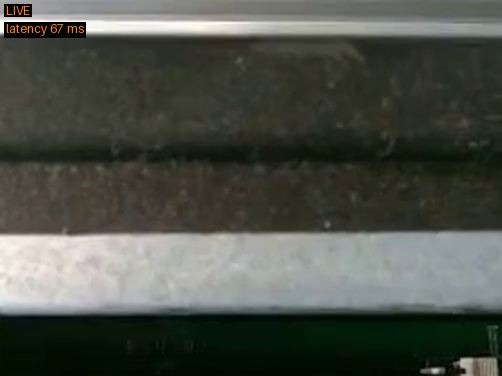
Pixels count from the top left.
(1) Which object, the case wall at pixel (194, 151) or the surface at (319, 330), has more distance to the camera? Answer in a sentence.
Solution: Of the case wall at pixel (194, 151) and the surface at (319, 330), the one sitting further away is the surface at (319, 330).
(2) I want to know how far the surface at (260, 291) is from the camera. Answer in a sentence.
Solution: The surface at (260, 291) appears at a camera distance of 46 millimeters.
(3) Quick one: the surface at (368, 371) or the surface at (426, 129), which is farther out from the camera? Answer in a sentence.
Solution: When the surface at (426, 129) and the surface at (368, 371) are compared by camera distance, the farther is the surface at (368, 371).
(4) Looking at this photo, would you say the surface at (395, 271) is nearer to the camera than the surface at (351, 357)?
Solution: yes
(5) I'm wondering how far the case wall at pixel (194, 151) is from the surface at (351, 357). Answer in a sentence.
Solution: In the real scene, the surface at (351, 357) and the case wall at pixel (194, 151) are separated by 156 millimeters, point to point.
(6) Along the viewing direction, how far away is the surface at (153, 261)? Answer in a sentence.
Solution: Seen from the camera, the surface at (153, 261) lies at a depth of 46 millimeters.
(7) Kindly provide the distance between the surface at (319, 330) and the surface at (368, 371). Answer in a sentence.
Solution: The distance of the surface at (319, 330) from the surface at (368, 371) is about 17 millimeters.
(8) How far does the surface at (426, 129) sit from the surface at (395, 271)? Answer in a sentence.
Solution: The actual distance between the surface at (395, 271) and the surface at (426, 129) is close to 9 millimeters.
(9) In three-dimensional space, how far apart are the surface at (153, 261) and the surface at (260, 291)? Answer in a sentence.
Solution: The segment joining the surface at (153, 261) and the surface at (260, 291) has a length of 7 millimeters.
